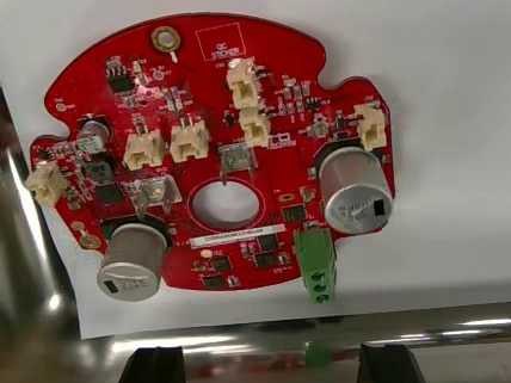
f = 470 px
Before the grasp: does the round red circuit board fit within a 4 centimeters grip aperture? Answer in JSON. -> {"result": false}
What is the Euclidean distance between the metal tray near (x=395, y=331) and the round red circuit board near (x=214, y=170)? Give it in centimeters. Roughly is fine. Answer in JSON. -> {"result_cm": 8}
